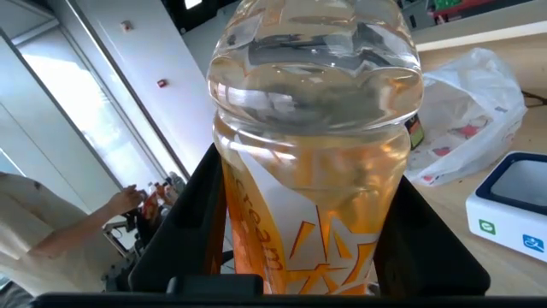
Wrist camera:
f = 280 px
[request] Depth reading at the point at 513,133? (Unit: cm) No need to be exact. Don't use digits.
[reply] Forty-six centimetres
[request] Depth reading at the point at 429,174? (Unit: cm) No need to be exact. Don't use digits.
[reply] Fifty-one centimetres
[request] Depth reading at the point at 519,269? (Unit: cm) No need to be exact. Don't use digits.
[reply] Thirty-three centimetres
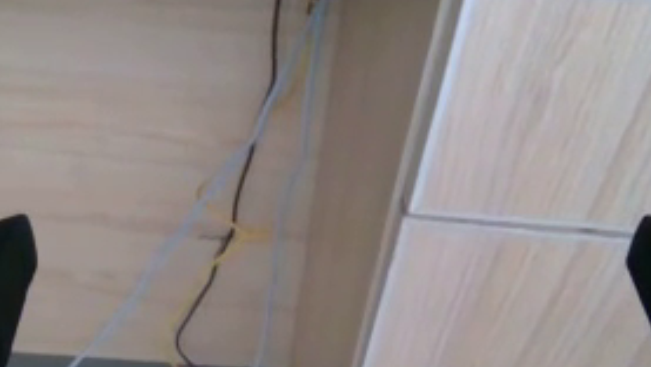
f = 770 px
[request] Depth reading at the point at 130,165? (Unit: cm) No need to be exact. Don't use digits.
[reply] One hundred three centimetres
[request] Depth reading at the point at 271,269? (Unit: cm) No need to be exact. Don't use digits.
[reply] One hundred fourteen centimetres
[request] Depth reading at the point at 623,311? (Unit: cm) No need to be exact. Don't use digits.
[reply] Forty-two centimetres
